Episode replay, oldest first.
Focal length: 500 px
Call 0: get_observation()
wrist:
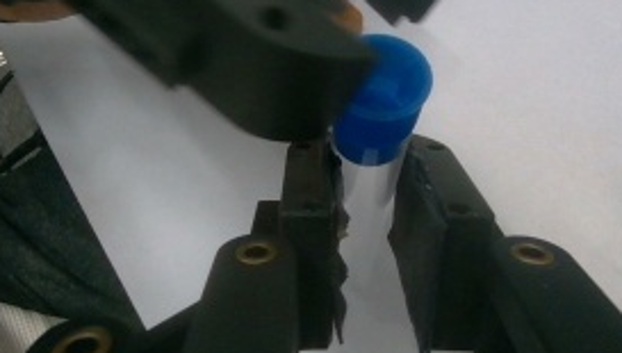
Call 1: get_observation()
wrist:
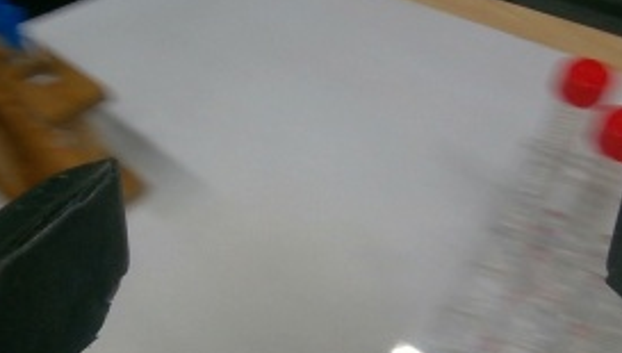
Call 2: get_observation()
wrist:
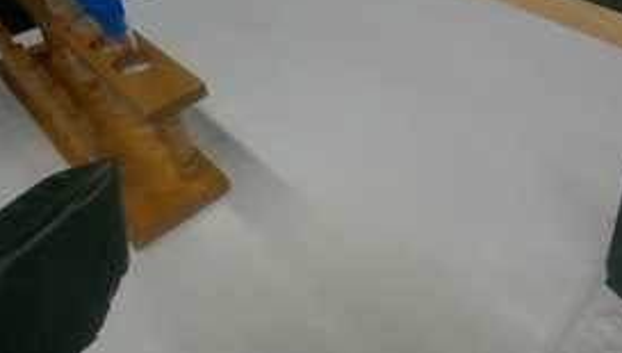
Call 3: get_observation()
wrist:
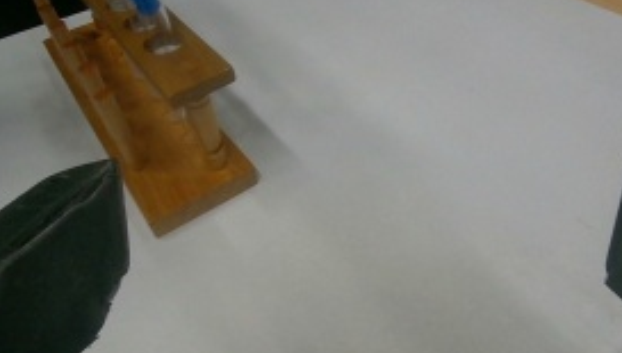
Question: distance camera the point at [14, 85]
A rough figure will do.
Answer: 39 cm or so.

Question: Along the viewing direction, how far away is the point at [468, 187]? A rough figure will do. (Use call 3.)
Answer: The depth is 29 cm.

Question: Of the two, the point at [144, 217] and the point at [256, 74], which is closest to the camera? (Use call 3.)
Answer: The point at [144, 217].

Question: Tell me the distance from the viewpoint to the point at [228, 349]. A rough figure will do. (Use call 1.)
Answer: I'd say 25 cm.

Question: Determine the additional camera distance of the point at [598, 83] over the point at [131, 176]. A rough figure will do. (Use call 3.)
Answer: It's 5 cm farther away.

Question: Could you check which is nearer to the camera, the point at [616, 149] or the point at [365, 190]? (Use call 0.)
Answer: The point at [365, 190] is in front.

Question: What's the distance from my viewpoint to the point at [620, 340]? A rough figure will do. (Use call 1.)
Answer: 25 cm or so.

